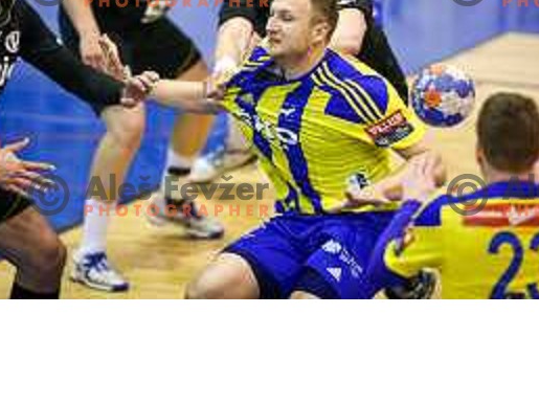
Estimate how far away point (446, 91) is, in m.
13.484
